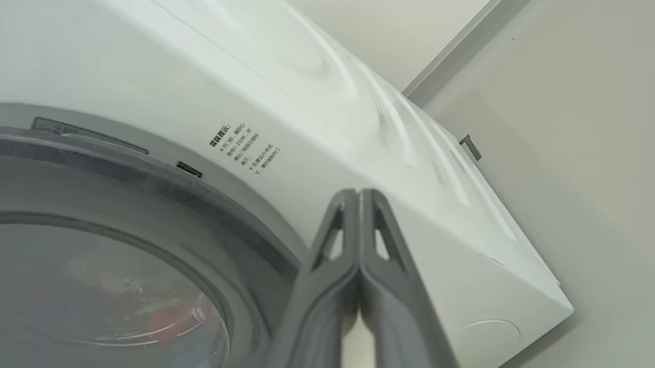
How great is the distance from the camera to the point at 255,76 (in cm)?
31.3

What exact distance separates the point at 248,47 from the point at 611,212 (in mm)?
458

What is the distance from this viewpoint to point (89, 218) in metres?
0.30

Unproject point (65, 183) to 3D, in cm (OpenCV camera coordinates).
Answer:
(-16.1, -0.1, 27.6)

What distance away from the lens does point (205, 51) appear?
0.936 ft

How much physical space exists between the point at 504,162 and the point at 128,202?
59.4 cm

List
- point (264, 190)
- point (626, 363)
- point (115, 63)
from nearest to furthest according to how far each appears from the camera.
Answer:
point (115, 63) → point (264, 190) → point (626, 363)

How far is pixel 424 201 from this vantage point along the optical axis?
37.5 centimetres

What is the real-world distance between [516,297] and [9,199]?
41.4 centimetres

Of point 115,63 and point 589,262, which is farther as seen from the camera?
point 589,262

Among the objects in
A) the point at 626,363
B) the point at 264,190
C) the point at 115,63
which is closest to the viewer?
the point at 115,63

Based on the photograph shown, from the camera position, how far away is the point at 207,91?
0.935 feet

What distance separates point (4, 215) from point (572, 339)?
1.743 feet

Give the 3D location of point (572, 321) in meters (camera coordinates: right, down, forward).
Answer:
(0.269, 0.152, 0.490)

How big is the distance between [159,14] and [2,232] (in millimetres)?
197

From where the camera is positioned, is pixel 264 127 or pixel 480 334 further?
pixel 480 334

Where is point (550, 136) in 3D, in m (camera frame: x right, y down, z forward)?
(0.337, -0.072, 0.662)

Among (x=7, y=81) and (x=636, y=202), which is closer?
(x=7, y=81)

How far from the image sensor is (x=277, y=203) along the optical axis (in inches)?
13.32

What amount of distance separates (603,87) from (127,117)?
0.64 m

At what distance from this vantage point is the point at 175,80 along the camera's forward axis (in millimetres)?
279

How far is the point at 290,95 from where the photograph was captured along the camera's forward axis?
13.06 inches

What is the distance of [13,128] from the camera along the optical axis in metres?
0.26
